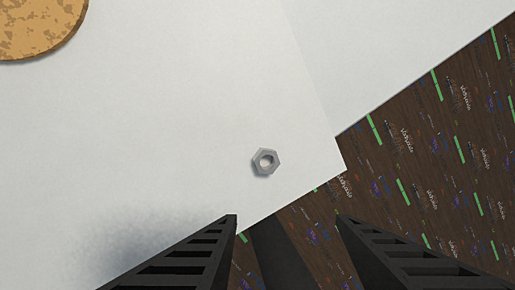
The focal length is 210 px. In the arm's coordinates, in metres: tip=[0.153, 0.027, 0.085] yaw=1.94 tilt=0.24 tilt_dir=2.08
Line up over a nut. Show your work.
Nut: pixel (272, 163)
Going straight down, the gripper lands at: (261, 182)
Offset right in the image ~ 0.007 m
Offset up in the image ~ 0.015 m
Image right, in the arm's axes = (cos(yaw), sin(yaw)) = (cos(1.94), sin(1.94)) = (-0.361, 0.933)
Image up, in the arm's axes = (-sin(yaw), cos(yaw)) = (-0.933, -0.361)
Move = offset right * image right + offset up * image up = 0.007 * (-0.361, 0.933) + 0.015 * (-0.933, -0.361) = (-0.017, 0.001) m
Goal = tip + move = (0.153, 0.027) + (-0.017, 0.001) = (0.136, 0.028) m
Distance to move = sqrt((-0.017)**2 + 0.001**2) = 0.017 m
Lined up already (within 0.02 m)? 0.017 < 0.02, so yes
